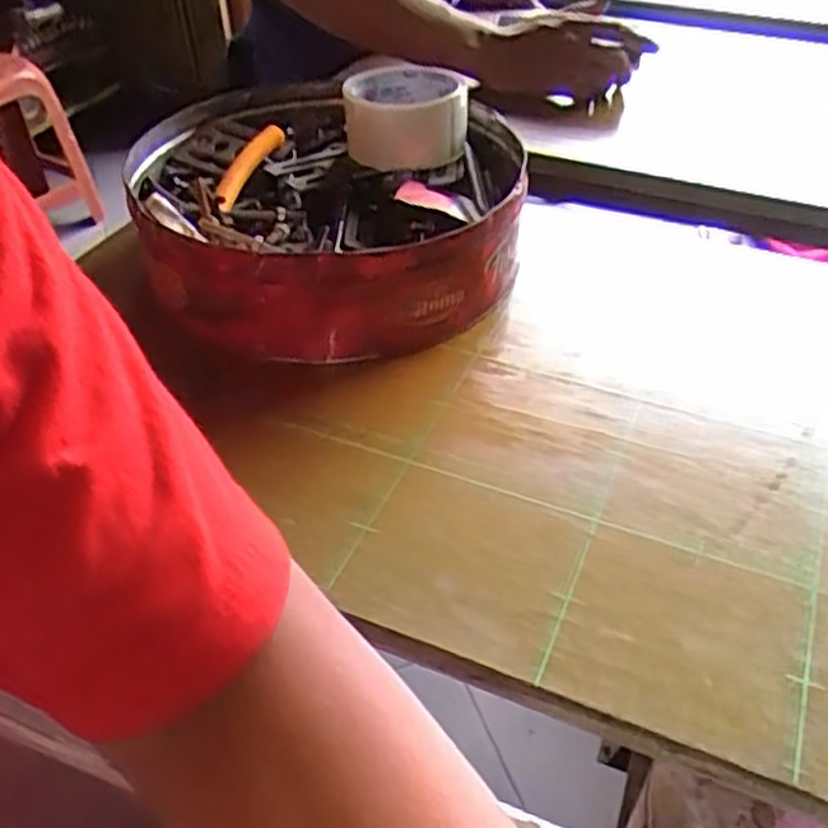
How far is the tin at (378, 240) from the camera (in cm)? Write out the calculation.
Edges: (124, 192), (526, 192)
Actual span ≈ 27.7 cm
Span in pixels = 526 − 124 = 402 px
Focal length ≈ 820 px
Distance = focal length × actual span / span in pixels = 820 × 27.7 / 402 = 56.5 cm
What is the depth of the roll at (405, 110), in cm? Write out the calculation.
Edges: (344, 115), (468, 115)
Actual span ≈ 9.1 cm
Span in pixels = 468 − 344 = 124 px
Distance = focal length × actual span / span in pixels = 820 × 9.1 / 124 = 60.2 cm
